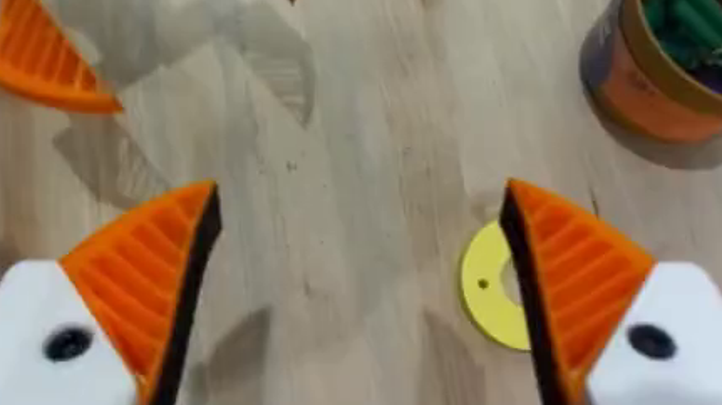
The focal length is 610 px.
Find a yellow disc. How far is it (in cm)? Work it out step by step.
Position in the image: (495, 312)
Edge pixels: (477, 233), (502, 343)
Apparent size = sqrt((502 - 477)^2 + (343 - 233)^2) = 113 px
True size: about 7.1 cm
Depth = focal length * true size / apparent size = 610 * 7.1 / 113 = 38.3 cm
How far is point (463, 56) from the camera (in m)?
0.460
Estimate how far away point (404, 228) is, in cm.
41.9
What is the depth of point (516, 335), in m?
0.388
